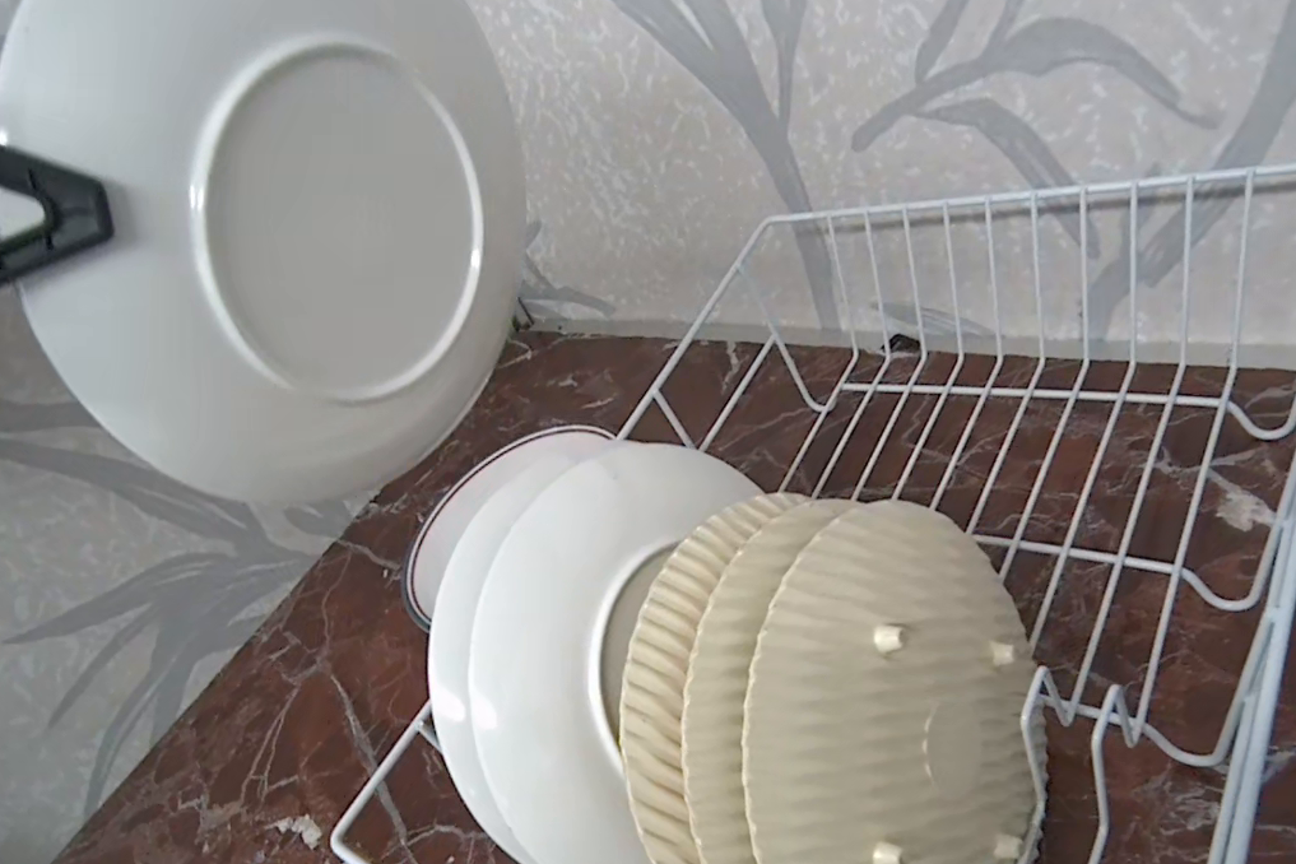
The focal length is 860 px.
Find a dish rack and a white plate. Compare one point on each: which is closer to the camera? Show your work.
Dish rack: pixel (1055, 363), depth ≈ 55.5 cm
White plate: pixel (249, 55), depth ≈ 25.8 cm
Comparison: 25.8 < 55.5
Answer: white plate
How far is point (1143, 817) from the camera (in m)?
0.368
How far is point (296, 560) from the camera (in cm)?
83.1
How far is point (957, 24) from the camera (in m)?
0.493
